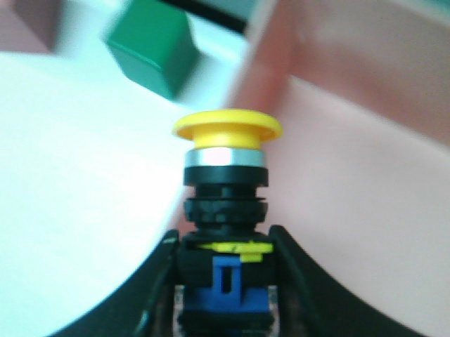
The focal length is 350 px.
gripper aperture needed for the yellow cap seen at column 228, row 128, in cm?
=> That'd be about 1.1 centimeters.
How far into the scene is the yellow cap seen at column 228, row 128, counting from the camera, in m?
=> The camera is 0.106 meters from the yellow cap seen at column 228, row 128.
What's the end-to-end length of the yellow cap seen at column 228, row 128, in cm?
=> Maybe 3.5 centimeters.
